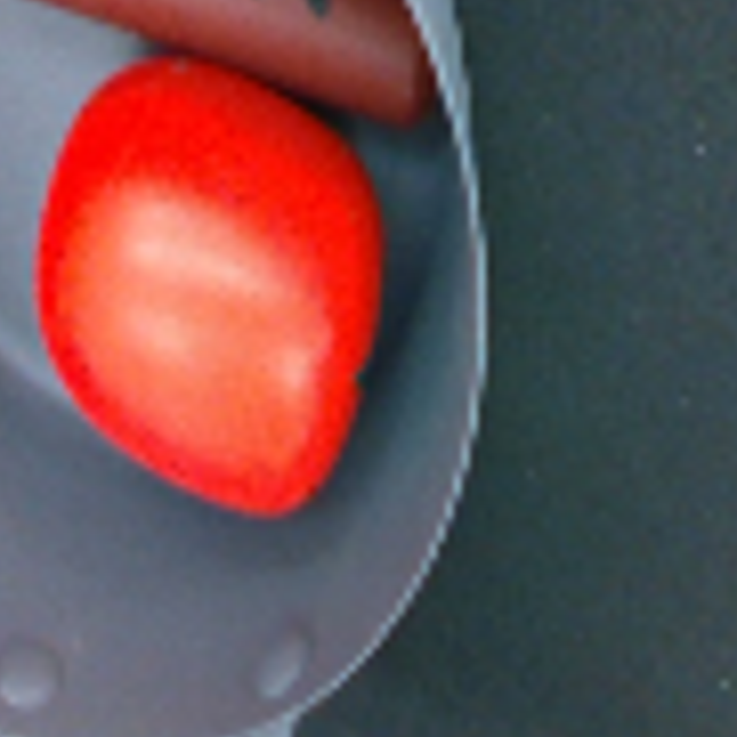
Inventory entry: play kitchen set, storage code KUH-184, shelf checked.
(1) What distance separates point column 101, row 627 from the camera?
Solution: 189 mm
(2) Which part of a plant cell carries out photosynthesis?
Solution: The chloroplast
(3) Camera distance of the glossy red plastic tomato seen at column 214, row 279?
Solution: 162 mm
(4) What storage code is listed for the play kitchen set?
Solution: The storage code listed is KUH-184.
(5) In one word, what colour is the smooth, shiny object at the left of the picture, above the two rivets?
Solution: Red
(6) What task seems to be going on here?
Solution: Handling toy food in a pan
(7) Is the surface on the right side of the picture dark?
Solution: Yes, the surface on the right is dark.
